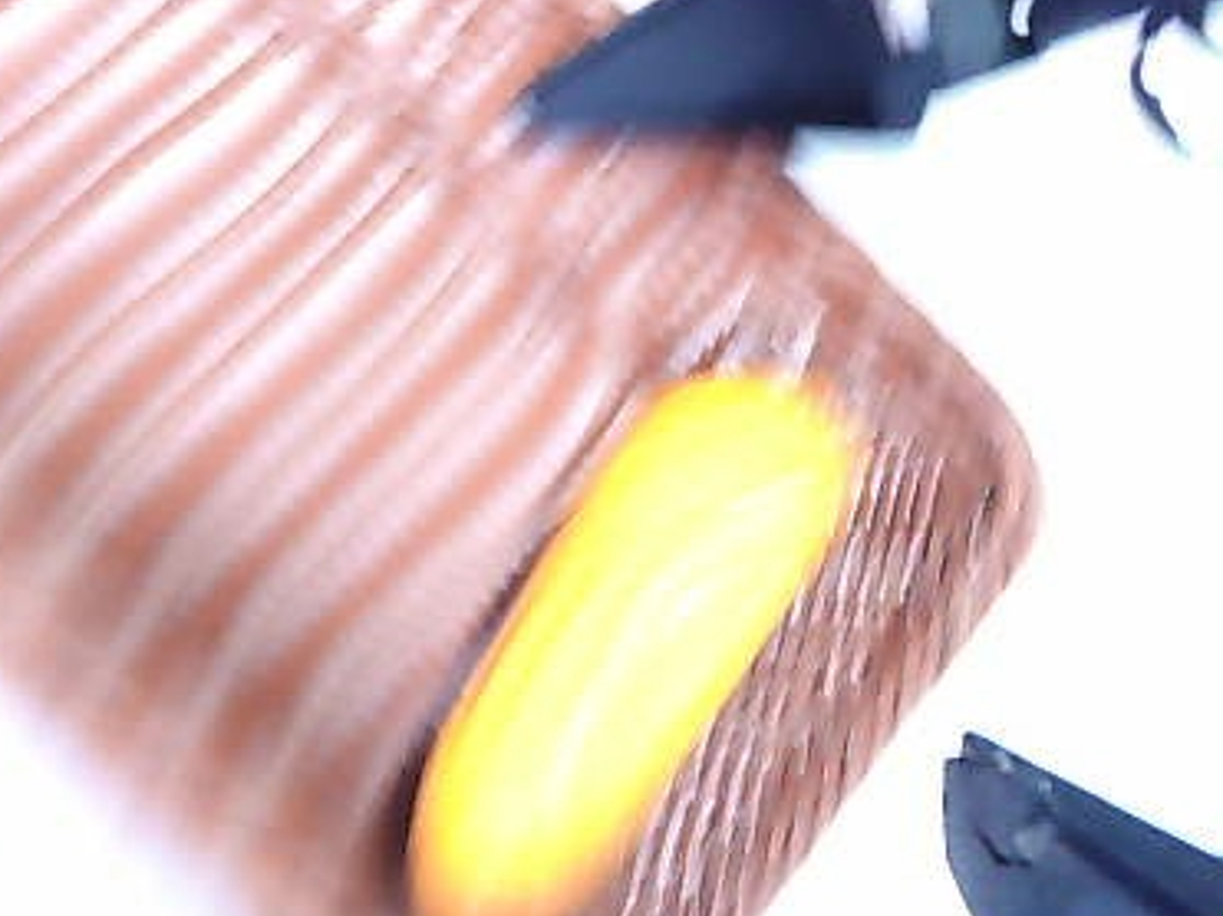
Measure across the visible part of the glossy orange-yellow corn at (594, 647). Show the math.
Actual size: about 4.9 cm
Edge pixels: (518, 596), (710, 724)
Apparent size = sqrt((710 - 518)^2 + (724 - 596)^2) = 231 px
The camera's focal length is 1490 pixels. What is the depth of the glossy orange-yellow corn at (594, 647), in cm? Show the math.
Depth = focal length * actual size / apparent size = 1490 * 4.9 / 231 = 31.6 cm
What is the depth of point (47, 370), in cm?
33.0
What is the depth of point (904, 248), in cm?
45.3
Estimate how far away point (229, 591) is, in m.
0.325
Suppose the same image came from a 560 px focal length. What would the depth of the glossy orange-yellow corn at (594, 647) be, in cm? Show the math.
Depth = focal length * actual size / apparent size = 560 * 4.9 / 231 = 11.9 cm
